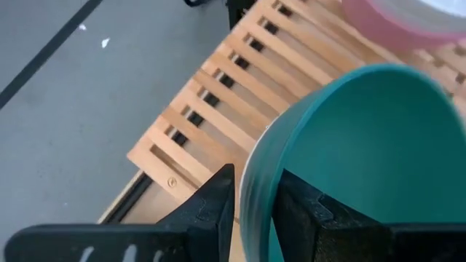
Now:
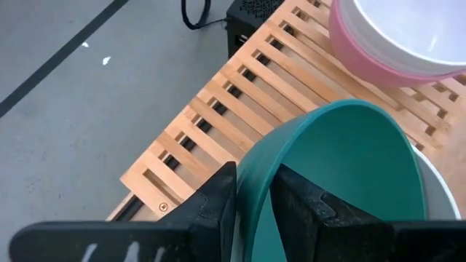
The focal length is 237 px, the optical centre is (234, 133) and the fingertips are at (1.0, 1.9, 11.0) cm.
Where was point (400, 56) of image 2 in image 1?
[423, 12]
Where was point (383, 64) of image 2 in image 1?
[402, 23]
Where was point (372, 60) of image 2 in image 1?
[391, 20]
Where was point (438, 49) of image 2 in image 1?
out of view
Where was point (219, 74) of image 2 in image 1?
[224, 44]
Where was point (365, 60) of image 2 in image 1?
[383, 19]
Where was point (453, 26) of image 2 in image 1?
out of view
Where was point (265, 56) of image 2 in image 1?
[272, 24]
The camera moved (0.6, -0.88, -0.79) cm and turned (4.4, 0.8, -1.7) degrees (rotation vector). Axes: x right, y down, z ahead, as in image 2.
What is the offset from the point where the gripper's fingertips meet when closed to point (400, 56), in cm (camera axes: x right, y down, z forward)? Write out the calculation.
Match in image 1: (423, 12)
Lens distortion: small
Corrected for the turn = (423, 12) rotated by (-4.4, -0.8, 1.7) degrees = (414, 41)
Disparity in y = 41 - 56 = -15 px
Pixels from centre = 41 - 133 = -92 px
Depth = (focal length * move down - pixels from centre * move ahead) / disparity = (237 * (-0.88) - (-92) * (-0.79)) / (-15) = (-208.56 - 72.68) / (-15) = -281.24 / (-15) = 18.7 cm
Right of the camera ~ 13.3 cm
Down from the camera ~ -6.2 cm
From the fingertips = (right, down, depth) - fingertips = (13.3, -6.2, 18.7) - (1.0, 1.9, 11.0) = (12.3, -8.1, 7.7) cm
Between the fingers? no
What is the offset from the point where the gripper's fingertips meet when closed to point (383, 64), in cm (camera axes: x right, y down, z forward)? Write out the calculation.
Match in image 1: (402, 23)
Lens distortion: small
Corrected for the turn = (402, 23) rotated by (-4.4, -0.8, 1.7) degrees = (395, 50)
Disparity in y = 50 - 64 = -14 px
Pixels from centre = 50 - 133 = -83 px
Depth = (focal length * move down - pixels from centre * move ahead) / disparity = (237 * (-0.88) - (-83) * (-0.79)) / (-14) = (-208.56 - 65.57) / (-14) = -274.13 / (-14) = 19.6 cm
Right of the camera ~ 12.5 cm
Down from the camera ~ -5.8 cm
From the fingertips = (right, down, depth) - fingertips = (12.5, -5.8, 19.6) - (1.0, 1.9, 11.0) = (11.5, -7.7, 8.6) cm
Between the fingers? no
